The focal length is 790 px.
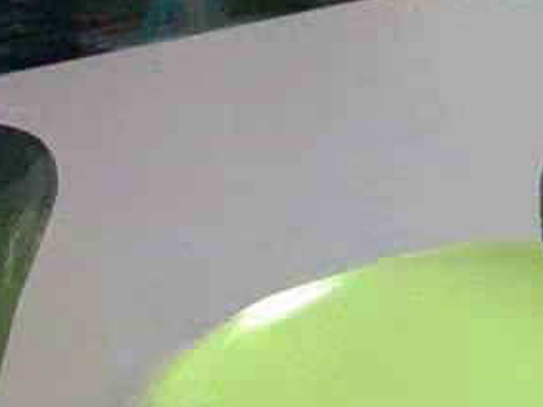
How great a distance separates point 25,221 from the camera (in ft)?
0.30

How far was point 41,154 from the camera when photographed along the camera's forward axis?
97 mm

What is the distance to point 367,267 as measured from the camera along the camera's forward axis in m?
0.34

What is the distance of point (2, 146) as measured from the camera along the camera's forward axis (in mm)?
90

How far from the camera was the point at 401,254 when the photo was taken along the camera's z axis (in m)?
0.36
